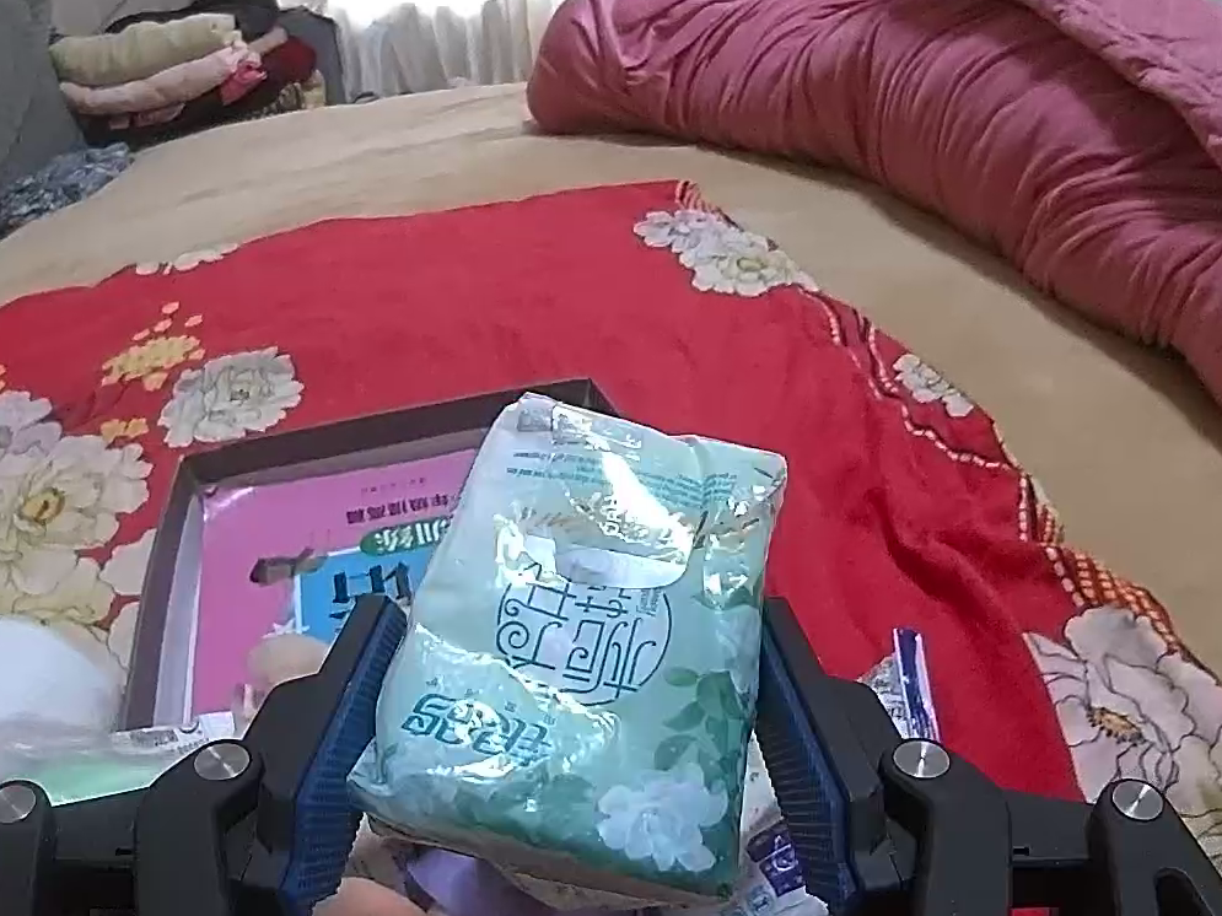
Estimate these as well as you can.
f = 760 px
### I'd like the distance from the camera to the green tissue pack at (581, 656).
9.5 cm

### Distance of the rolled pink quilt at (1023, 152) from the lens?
52.3 cm

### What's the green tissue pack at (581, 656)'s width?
4.9 cm

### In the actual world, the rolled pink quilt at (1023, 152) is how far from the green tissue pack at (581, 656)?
61.6 cm

